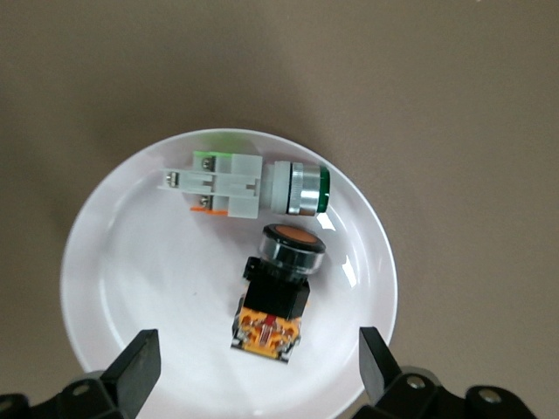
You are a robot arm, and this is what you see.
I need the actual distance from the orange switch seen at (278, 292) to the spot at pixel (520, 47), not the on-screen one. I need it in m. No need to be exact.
About 0.19 meters.

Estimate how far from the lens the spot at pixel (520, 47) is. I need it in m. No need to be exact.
About 0.18 meters.

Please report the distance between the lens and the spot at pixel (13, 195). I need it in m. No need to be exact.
About 0.20 meters.

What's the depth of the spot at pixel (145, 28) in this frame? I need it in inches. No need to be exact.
About 7 inches.

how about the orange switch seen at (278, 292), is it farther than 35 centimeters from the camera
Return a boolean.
False

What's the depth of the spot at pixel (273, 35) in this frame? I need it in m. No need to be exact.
About 0.18 meters.

